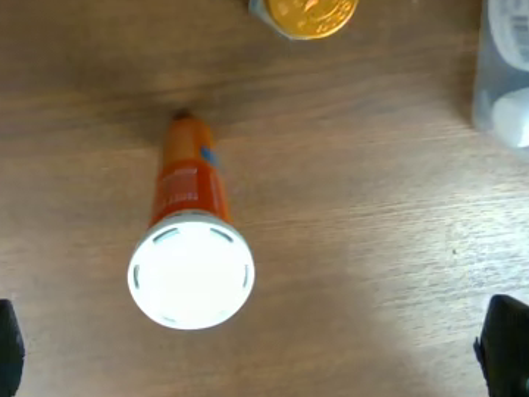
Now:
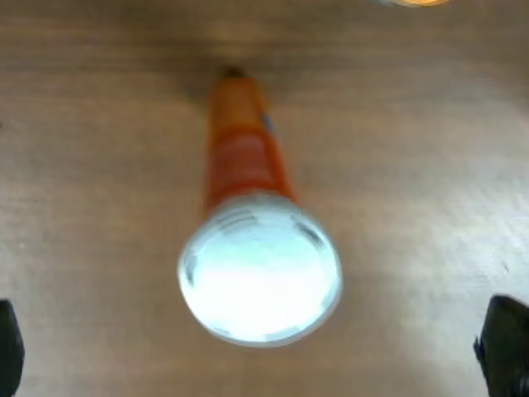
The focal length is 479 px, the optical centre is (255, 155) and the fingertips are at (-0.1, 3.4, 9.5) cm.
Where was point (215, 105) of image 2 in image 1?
[165, 145]
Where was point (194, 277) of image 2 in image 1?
[140, 282]
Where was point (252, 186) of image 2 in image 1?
[183, 207]
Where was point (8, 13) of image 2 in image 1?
out of view
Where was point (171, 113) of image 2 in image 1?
[131, 158]
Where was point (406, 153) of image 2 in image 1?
[343, 162]
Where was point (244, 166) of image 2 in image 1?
[177, 193]
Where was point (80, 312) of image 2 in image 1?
[74, 349]
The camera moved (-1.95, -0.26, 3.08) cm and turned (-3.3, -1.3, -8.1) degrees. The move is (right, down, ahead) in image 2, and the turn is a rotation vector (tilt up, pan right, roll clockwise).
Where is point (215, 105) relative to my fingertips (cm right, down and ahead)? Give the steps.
In image 1: (165, 145)
Lens distortion: small
Corrected for the turn = (165, 145) rotated by (3.3, 1.3, 8.1) degrees = (180, 106)
Disparity in x = 180 - 215 = -35 px
Pixels from centre = 180 - 255 = -75 px
Depth = (focal length × move right - pixels from centre × move ahead) / disparity = (479 × (-1.95) - (-75) × 3.08) / (-35) = (-934.05 - (-231)) / (-35) = -703.05 / (-35) = 20.1 cm
Right of the camera = (x - centre x) × depth / focal length = (215 - 255) × 20.1 / 479 = -1.7 cm
Down from the camera = (y - centre y) × depth / focal length = (105 - 155) × 20.1 / 479 = -2.1 cm
From the fingertips = (right, down, depth) - fingertips = (-1.7, -2.1, 20.1) - (-0.1, 3.4, 9.5) = (-1.6, -5.5, 10.6) cm
If I closed now, would that point be between the fingertips? no
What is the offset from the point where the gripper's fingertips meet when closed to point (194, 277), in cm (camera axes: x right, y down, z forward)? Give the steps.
In image 1: (140, 282)
Lens distortion: small
Corrected for the turn = (140, 282) rotated by (3.3, 1.3, 8.1) degrees = (138, 236)
Disparity in x = 138 - 194 = -56 px
Pixels from centre = 138 - 255 = -117 px
Depth = (focal length × move right - pixels from centre × move ahead) / disparity = (479 × (-1.95) - (-117) × 3.08) / (-56) = (-934.05 - (-360.36)) / (-56) = -573.69 / (-56) = 10.2 cm
Right of the camera = (x - centre x) × depth / focal length = (194 - 255) × 10.2 / 479 = -1.3 cm
Down from the camera = (y - centre y) × depth / focal length = (277 - 155) × 10.2 / 479 = 2.6 cm
From the fingertips = (right, down, depth) - fingertips = (-1.3, 2.6, 10.2) - (-0.1, 3.4, 9.5) = (-1.2, -0.8, 0.7) cm
If I closed now, would that point be between the fingertips? maybe
